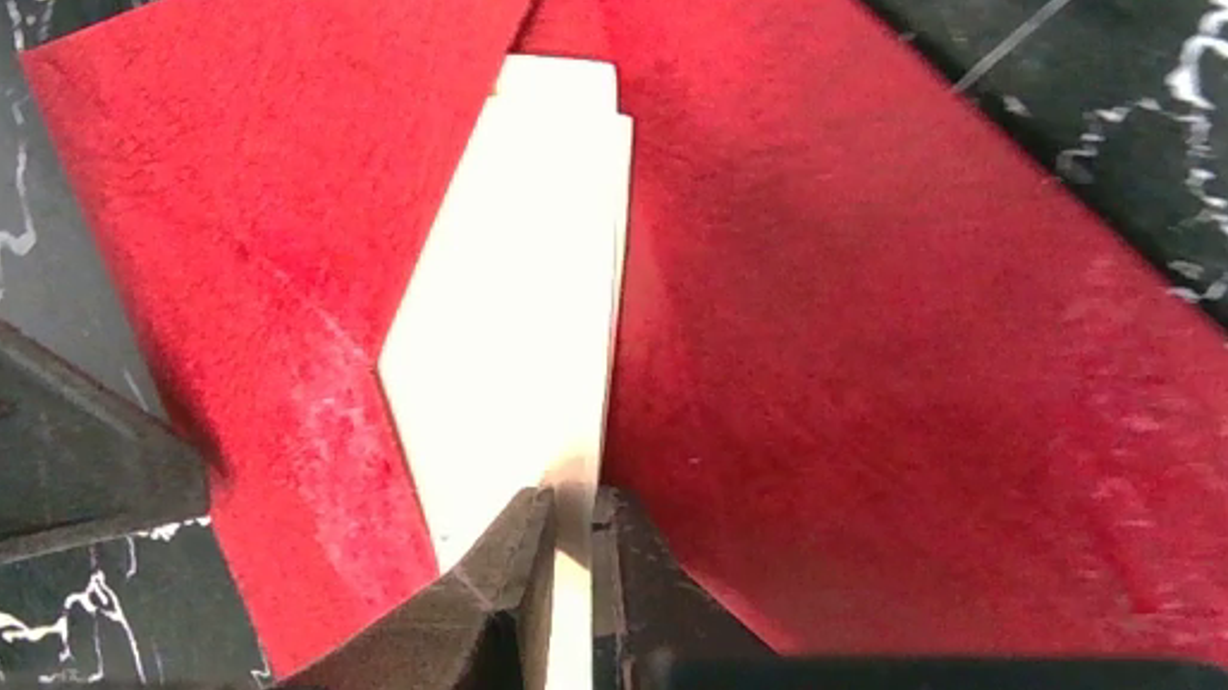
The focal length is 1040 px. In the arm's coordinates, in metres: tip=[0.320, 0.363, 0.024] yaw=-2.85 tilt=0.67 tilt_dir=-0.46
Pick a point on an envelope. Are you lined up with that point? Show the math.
Envelope: pixel (954, 452)
Going straight down, the gripper lands at: (571, 505)
Offset right in the picture ≈ 0.051 m
Offset up in the picture ≈ 0.020 m
Picture right, in the arm's axes = (cos(yaw), sin(yaw)) = (cos(-2.85), sin(-2.85)) = (-0.958, -0.287)
Picture up, in the arm's axes = (-sin(yaw), cos(yaw)) = (0.287, -0.958)
Move = offset right × picture right + offset up × picture up = 0.051 × (-0.958, -0.287) + 0.020 × (0.287, -0.958) = (-0.043, -0.034) m
New position = tip + move = (0.320, 0.363) + (-0.043, -0.034) = (0.277, 0.329) m
Distance to move = √((-0.043)² + (-0.034)²) = 0.055 m
Lined up (within 0.02 m)? 0.055 ≥ 0.02, so no
